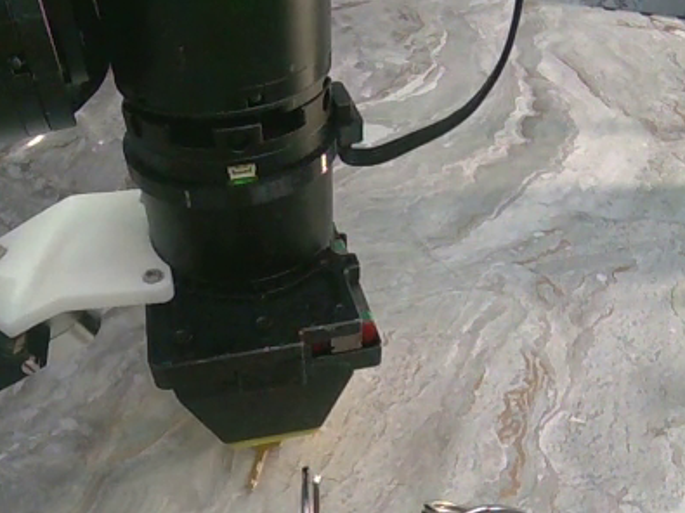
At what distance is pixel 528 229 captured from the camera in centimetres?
38.1

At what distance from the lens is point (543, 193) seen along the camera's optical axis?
40.4 centimetres

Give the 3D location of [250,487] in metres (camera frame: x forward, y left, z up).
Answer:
(0.264, 0.037, -0.093)

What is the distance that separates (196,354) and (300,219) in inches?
1.85

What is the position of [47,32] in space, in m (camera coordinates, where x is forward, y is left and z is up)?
(0.138, 0.060, 0.045)

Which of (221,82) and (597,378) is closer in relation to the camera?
(221,82)

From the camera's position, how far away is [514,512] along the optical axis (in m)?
0.25

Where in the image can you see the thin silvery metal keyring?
[309, 506]

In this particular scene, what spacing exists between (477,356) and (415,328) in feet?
0.10

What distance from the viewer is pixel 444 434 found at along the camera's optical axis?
28.5cm

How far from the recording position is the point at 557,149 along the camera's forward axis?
436mm

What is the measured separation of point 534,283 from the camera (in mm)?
352

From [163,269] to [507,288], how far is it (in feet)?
0.67

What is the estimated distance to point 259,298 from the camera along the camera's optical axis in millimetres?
197

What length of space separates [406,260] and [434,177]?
0.244 feet

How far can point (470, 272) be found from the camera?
0.36 meters

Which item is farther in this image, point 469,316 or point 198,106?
point 469,316
